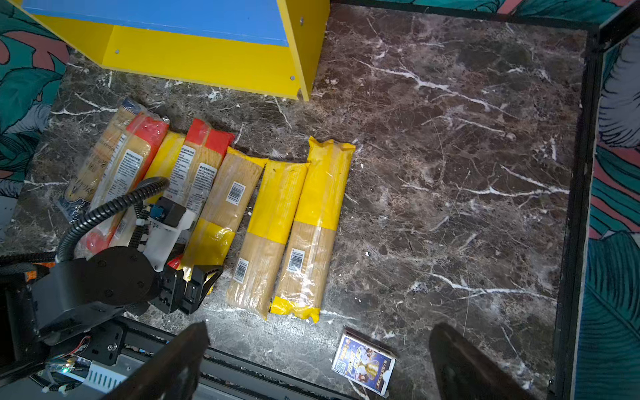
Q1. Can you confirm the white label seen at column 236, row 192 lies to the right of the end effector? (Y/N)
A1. N

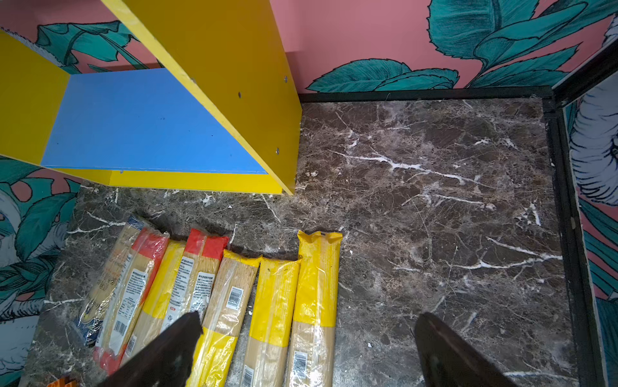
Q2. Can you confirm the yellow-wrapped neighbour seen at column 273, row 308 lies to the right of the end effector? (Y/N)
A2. N

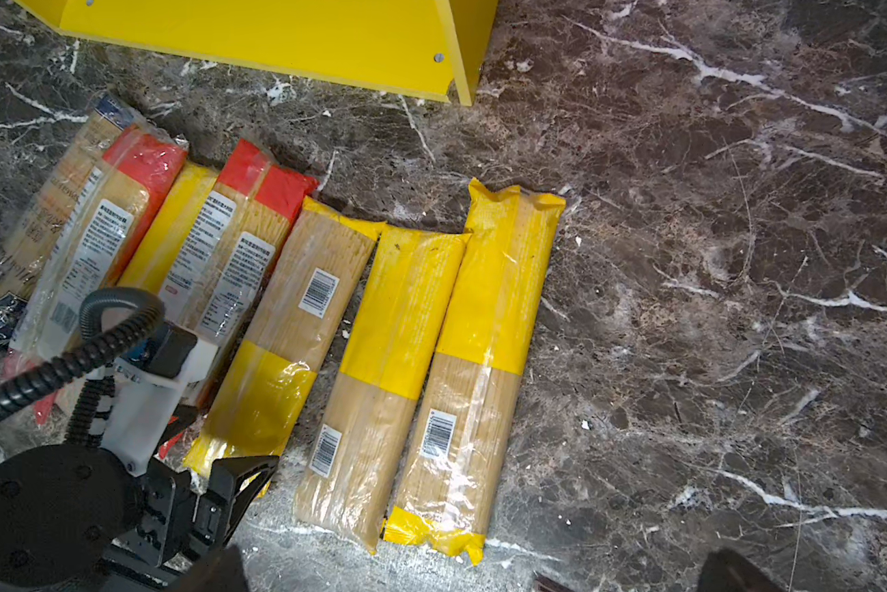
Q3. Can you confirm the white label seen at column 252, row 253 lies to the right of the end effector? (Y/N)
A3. N

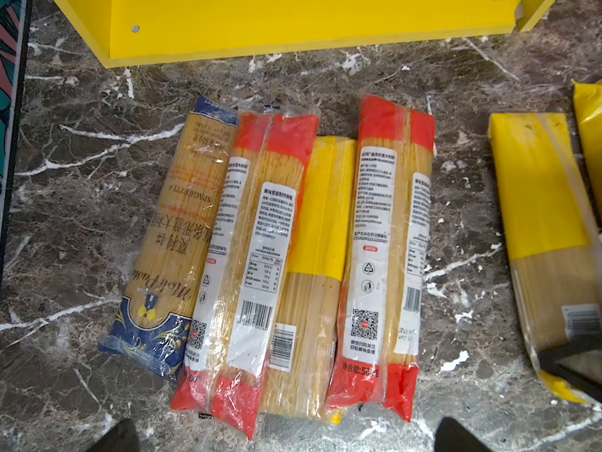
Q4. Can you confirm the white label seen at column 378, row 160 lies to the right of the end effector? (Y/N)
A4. Y

